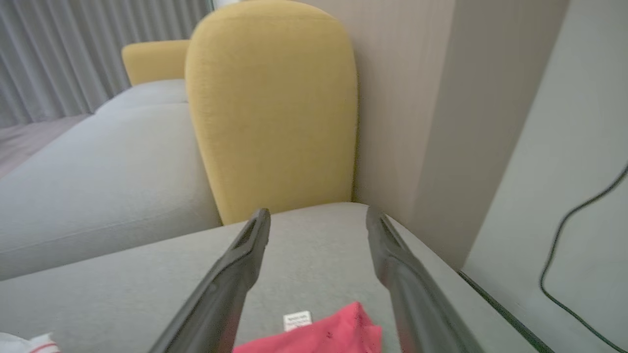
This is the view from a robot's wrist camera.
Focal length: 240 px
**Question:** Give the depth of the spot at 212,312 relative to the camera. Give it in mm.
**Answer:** 63

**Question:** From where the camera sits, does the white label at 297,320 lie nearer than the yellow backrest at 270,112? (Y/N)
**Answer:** Y

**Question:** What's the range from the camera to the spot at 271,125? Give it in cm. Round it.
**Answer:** 41

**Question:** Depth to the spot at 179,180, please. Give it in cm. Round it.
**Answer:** 56

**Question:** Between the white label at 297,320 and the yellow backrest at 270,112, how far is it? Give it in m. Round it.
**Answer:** 0.31

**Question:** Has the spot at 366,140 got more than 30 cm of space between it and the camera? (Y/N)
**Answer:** Y

